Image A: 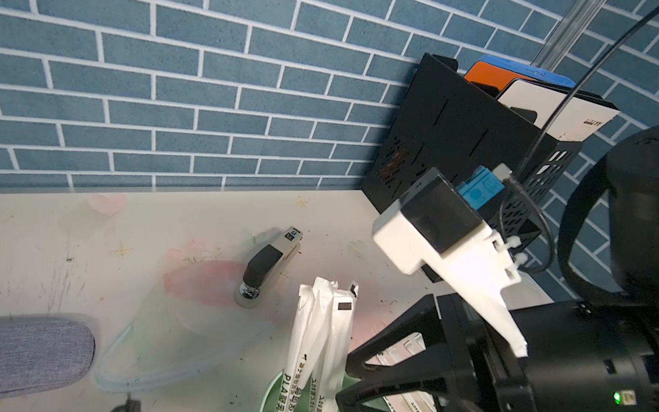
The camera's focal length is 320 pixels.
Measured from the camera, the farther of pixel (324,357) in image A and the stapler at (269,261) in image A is the stapler at (269,261) in image A.
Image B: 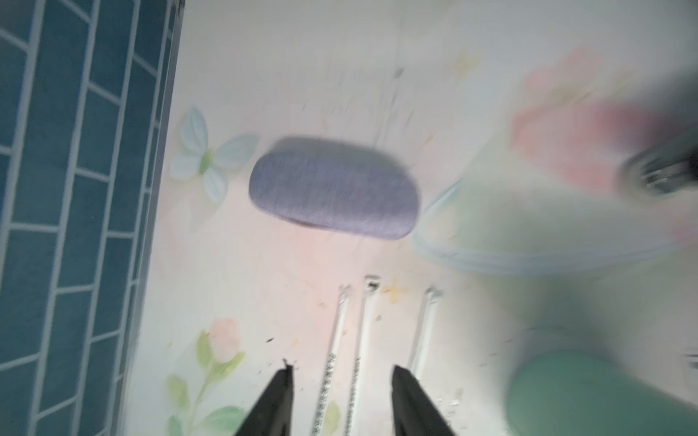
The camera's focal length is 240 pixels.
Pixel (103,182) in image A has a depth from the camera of 0.484 m.
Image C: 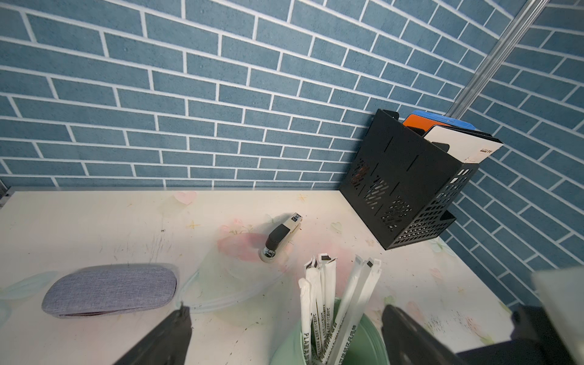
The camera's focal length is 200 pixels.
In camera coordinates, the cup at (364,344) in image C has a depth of 0.240 m.
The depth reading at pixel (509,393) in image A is 0.149 m.
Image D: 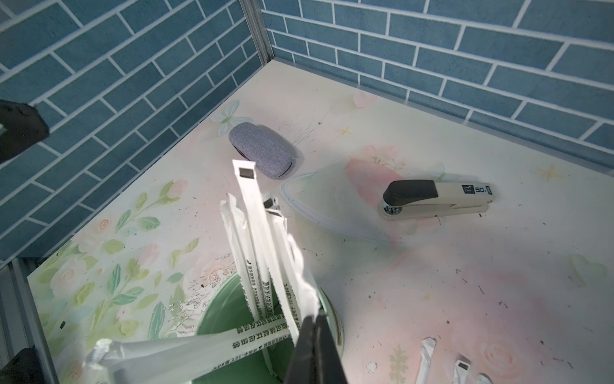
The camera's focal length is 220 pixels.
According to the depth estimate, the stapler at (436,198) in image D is 0.298 m from the camera.
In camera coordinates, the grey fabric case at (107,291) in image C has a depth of 0.304 m.
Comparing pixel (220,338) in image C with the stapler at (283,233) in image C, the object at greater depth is the stapler at (283,233) in image C.
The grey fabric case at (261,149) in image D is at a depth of 0.417 m.
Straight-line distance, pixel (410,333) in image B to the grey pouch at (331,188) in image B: 0.147 m.
